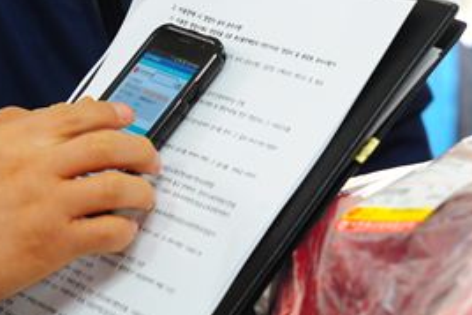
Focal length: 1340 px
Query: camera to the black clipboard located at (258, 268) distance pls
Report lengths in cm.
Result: 65.9 cm.
